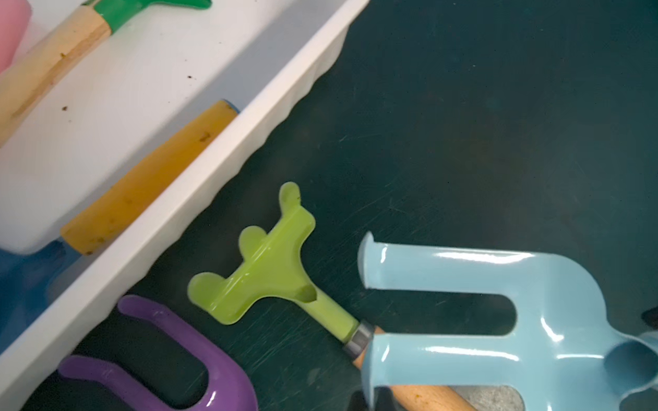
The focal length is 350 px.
Question: Can you measure pixel (499, 39) to pixel (644, 115), in cm?
Answer: 14.1 centimetres

Question: For my depth test, please say which of pixel (26, 274) and pixel (499, 39) is the farther object.
Answer: Pixel (499, 39) is further away.

Question: If you measured straight from pixel (188, 257) to pixel (613, 106) with a ruler, what would you get, in cm?
Answer: I get 33.5 centimetres.

